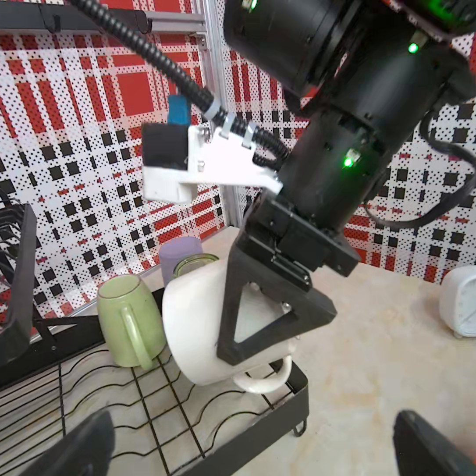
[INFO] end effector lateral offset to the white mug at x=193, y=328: 38mm to the left
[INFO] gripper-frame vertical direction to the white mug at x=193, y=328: down
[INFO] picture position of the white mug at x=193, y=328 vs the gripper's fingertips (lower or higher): higher
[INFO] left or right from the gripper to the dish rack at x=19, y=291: left
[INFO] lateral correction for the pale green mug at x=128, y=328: left
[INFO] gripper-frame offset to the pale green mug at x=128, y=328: 155mm to the left, 154mm down, 236mm forward
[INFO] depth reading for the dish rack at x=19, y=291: 191mm
